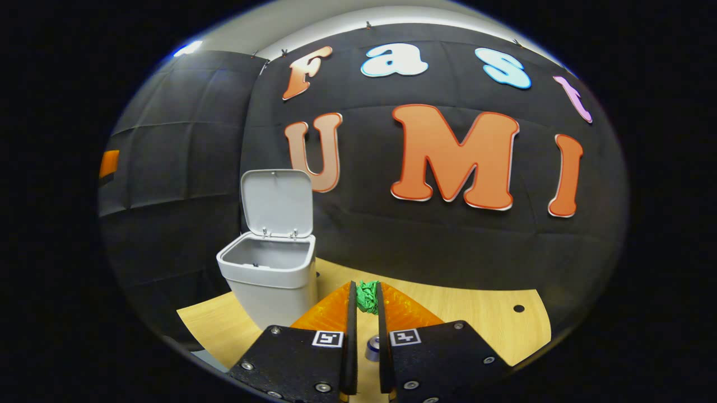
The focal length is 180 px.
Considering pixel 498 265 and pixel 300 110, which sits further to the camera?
pixel 300 110

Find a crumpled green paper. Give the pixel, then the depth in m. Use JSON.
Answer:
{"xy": [367, 296], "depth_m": 0.132}

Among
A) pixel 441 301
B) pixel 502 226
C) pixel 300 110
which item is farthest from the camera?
pixel 300 110

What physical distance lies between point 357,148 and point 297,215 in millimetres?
288

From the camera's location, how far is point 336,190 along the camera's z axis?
60.8cm

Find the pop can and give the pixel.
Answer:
(372, 348)

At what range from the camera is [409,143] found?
44.5cm

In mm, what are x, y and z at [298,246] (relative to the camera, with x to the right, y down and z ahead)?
(-165, 125, 459)

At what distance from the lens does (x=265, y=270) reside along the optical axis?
257 millimetres

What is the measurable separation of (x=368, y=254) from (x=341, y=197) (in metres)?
0.253

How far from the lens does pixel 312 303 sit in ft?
1.105

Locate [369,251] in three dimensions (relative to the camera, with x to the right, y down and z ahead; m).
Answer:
(0.037, 0.184, 0.631)

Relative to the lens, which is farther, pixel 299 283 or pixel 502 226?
pixel 502 226

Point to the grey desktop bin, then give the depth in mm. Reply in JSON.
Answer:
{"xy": [271, 277], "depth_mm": 261}

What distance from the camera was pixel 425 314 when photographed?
85 millimetres

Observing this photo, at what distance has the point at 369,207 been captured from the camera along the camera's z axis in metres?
0.569

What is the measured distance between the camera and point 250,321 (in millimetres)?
360

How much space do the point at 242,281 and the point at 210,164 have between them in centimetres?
68.5

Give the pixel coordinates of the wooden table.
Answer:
[482,322]

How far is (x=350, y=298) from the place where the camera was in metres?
0.116

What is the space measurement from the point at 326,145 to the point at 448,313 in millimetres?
757
